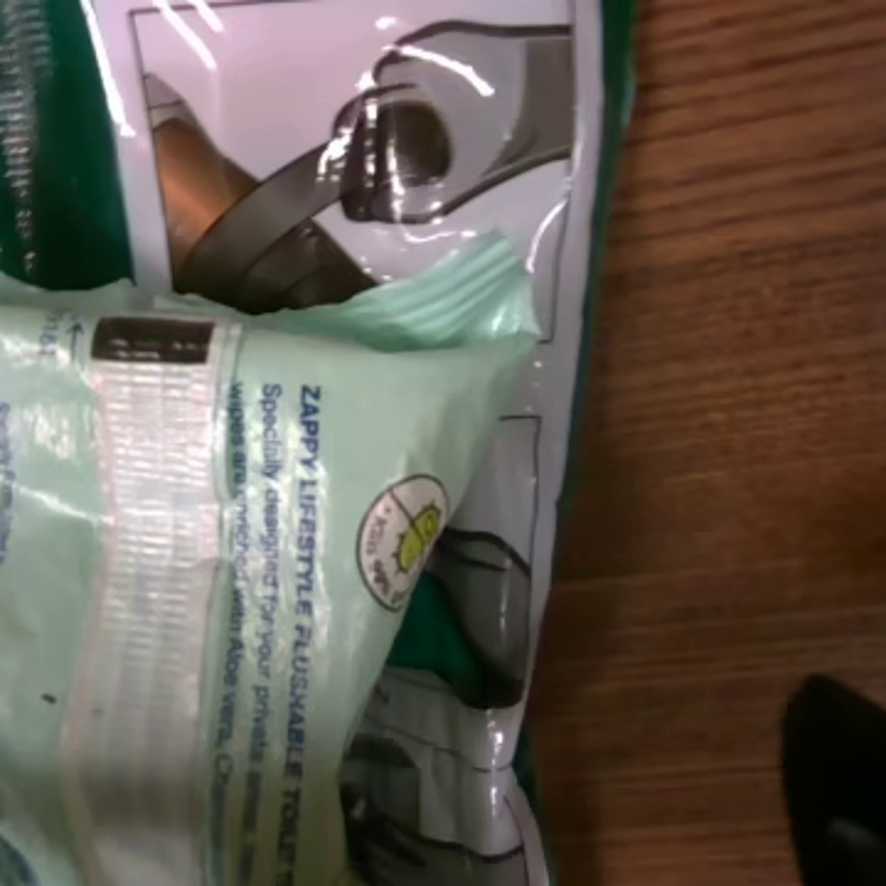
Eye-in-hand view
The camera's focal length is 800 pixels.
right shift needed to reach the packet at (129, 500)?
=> No
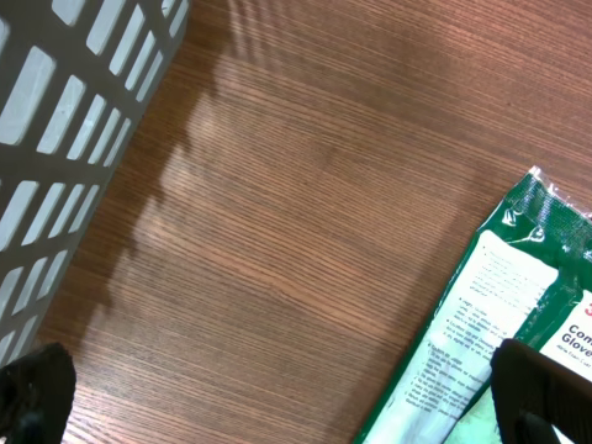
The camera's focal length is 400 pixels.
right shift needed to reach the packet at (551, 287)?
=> Yes
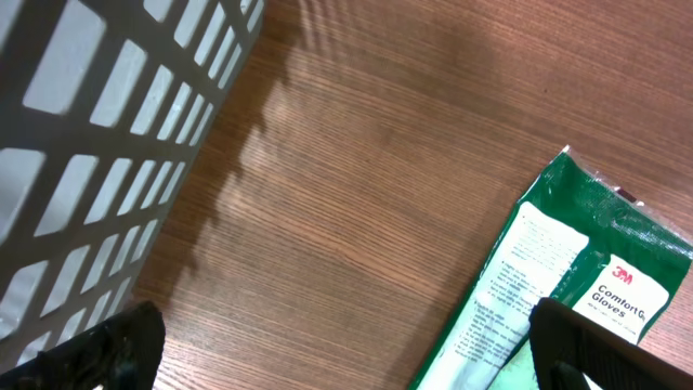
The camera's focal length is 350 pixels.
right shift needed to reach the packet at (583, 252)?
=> Yes
